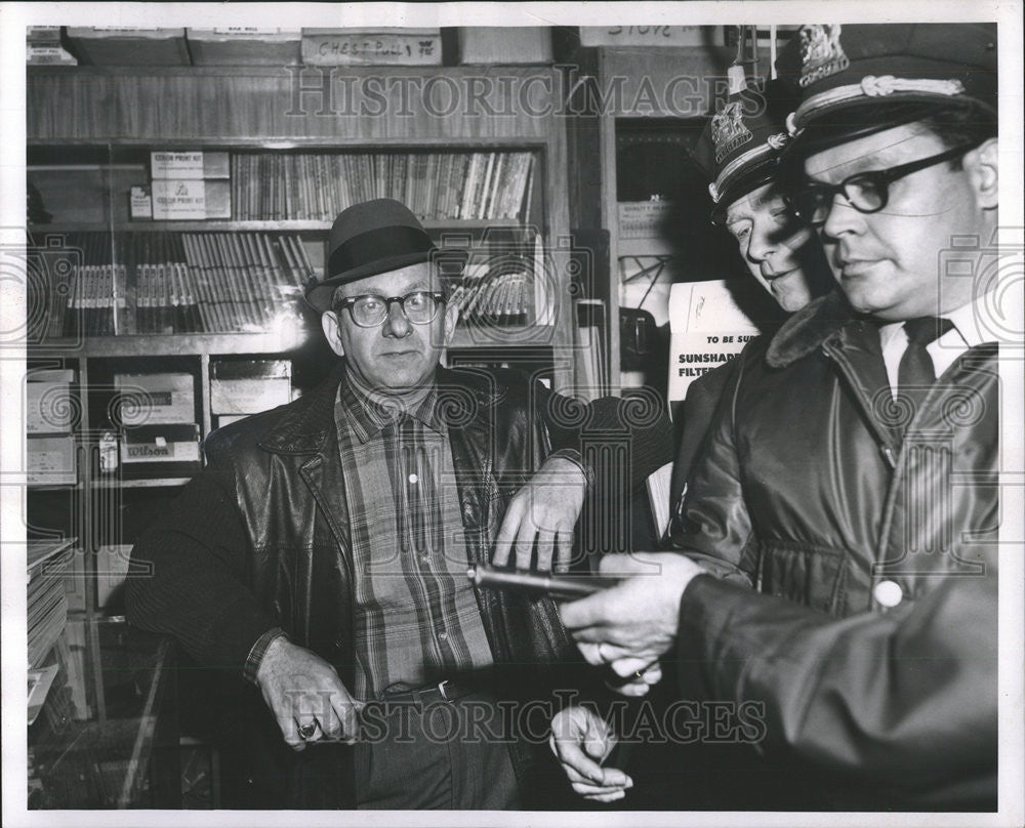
For the log: distance between the wooden shelving unit at (284, 123) and the color print kit box at (190, 185), in centimeters? Tell me briefly. -> Best guess: 20 cm.
Before I do anything, I need to know how wide the color print kit box at (190, 185) is. Report lengths in centimeters. Tell me briefly. -> I'd put it at 14 cm.
What's the z-distance of the dark fedora hat from the camera, in centimeters? Tell me briefly. -> The dark fedora hat sits about 182 cm away.
